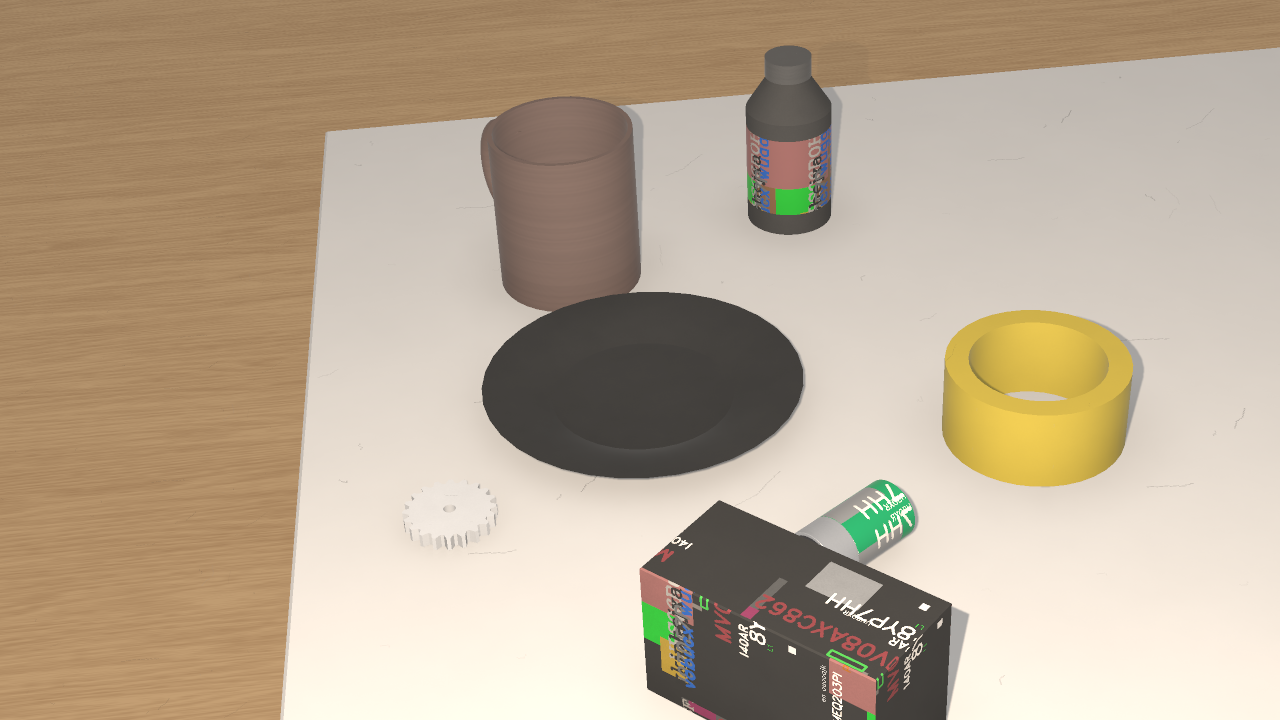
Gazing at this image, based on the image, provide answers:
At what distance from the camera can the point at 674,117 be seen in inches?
57.65

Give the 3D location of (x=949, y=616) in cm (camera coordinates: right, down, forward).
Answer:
(14.0, 11.6, 90.7)

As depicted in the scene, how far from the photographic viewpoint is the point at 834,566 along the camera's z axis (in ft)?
3.04

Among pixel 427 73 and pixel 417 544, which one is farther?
pixel 427 73

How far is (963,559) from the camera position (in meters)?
1.05

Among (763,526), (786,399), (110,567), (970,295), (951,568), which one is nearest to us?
(763,526)

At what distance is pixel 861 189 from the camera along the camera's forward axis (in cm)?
136.5

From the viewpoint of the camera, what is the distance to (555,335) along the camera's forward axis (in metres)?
1.22

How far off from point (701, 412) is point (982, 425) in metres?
0.17

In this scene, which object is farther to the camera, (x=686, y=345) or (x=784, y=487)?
(x=686, y=345)

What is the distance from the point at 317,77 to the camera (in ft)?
11.03

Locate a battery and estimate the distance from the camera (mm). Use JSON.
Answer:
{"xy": [864, 522], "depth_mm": 1028}

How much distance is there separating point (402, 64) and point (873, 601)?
102.39 inches

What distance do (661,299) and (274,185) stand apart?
1.93 metres

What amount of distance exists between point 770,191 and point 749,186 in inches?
0.84

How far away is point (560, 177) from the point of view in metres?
1.20

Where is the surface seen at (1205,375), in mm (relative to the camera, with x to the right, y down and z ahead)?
(329, 9, 1169)

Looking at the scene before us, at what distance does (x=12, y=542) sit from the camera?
2.38 meters

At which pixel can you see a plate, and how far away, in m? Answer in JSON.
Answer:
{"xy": [642, 385], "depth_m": 1.182}
